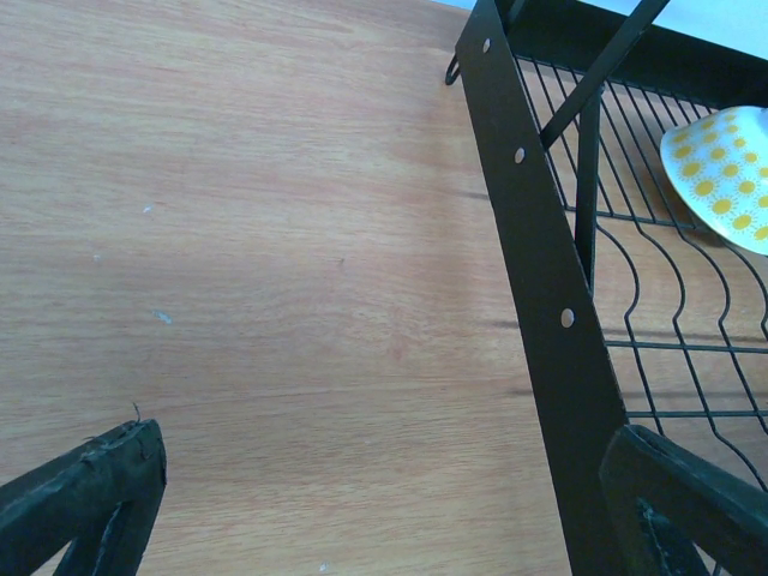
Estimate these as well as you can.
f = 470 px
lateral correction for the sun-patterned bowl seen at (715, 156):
right
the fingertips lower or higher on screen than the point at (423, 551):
higher
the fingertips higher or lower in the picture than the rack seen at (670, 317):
lower
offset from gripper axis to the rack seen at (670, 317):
18 centimetres to the right and 8 centimetres down
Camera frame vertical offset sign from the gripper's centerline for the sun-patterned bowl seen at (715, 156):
up
